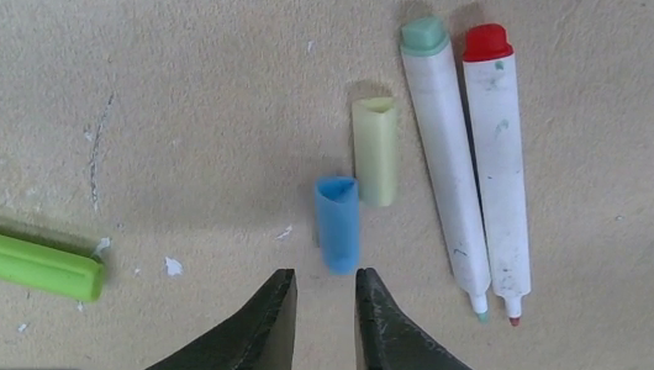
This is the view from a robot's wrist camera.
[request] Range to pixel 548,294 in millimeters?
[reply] Roughly 196 mm.
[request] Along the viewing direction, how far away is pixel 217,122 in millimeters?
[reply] Roughly 148 mm.
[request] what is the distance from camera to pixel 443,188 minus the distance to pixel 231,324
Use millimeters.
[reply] Roughly 55 mm.
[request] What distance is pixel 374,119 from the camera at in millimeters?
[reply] Roughly 142 mm.
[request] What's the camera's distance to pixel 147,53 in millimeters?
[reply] Roughly 137 mm.
